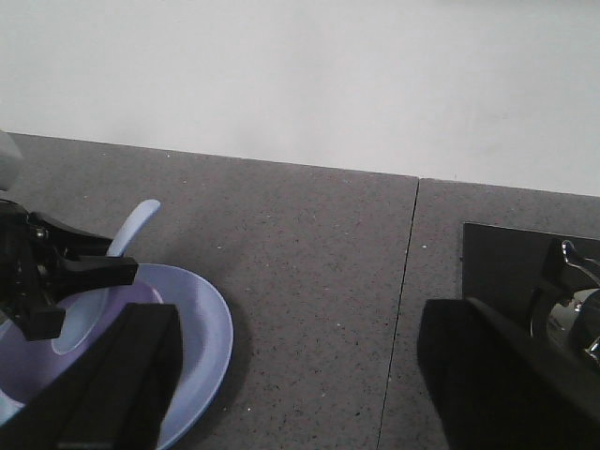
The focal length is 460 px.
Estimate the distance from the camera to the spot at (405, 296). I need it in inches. 19.0 inches
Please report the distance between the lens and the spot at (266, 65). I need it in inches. 25.4 inches
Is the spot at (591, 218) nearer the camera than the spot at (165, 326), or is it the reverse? the spot at (165, 326)
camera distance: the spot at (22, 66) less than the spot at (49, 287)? no
